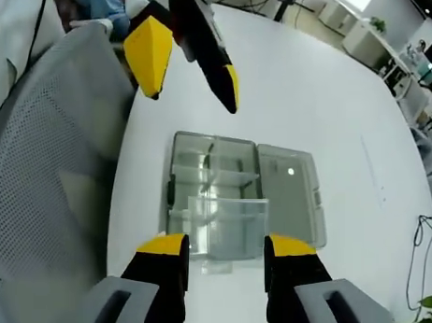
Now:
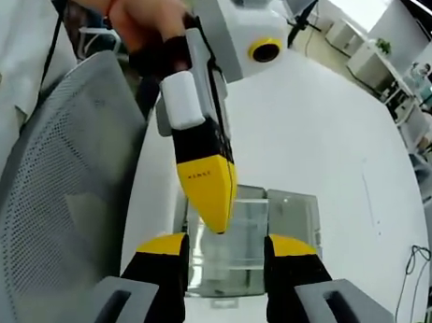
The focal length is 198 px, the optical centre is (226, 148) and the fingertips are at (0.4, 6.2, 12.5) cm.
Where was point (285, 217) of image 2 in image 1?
[280, 174]
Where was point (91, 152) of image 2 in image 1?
[78, 122]
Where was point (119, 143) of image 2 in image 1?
[107, 113]
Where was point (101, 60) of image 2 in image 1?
[89, 29]
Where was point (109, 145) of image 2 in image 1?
[97, 116]
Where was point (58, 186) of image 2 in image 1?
[46, 151]
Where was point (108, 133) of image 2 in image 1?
[95, 102]
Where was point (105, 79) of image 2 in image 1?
[92, 48]
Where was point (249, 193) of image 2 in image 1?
[238, 150]
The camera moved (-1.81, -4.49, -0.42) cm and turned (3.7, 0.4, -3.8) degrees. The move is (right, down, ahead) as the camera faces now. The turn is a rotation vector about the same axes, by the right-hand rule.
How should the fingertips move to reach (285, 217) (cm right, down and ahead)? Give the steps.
Same point in image 1: (280, 174)
Lens distortion: too large to triangulate
Depth ≈ 30.1 cm
Right of the camera ≈ 9.6 cm
Down from the camera ≈ 11.3 cm
From the fingertips = (right, down, depth) - fingertips = (9.6, 11.3, 30.1) - (0.4, 6.2, 12.5) = (9.2, 5.1, 17.6) cm
Between the fingers? no
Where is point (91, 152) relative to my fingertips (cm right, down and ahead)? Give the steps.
Same point in image 1: (78, 122)
Lens distortion: too large to triangulate
Depth ≈ 21.7 cm
Right of the camera ≈ -17.9 cm
Down from the camera ≈ 0.6 cm
From the fingertips = (right, down, depth) - fingertips = (-17.9, 0.6, 21.7) - (0.4, 6.2, 12.5) = (-18.3, -5.6, 9.2) cm
Between the fingers? no
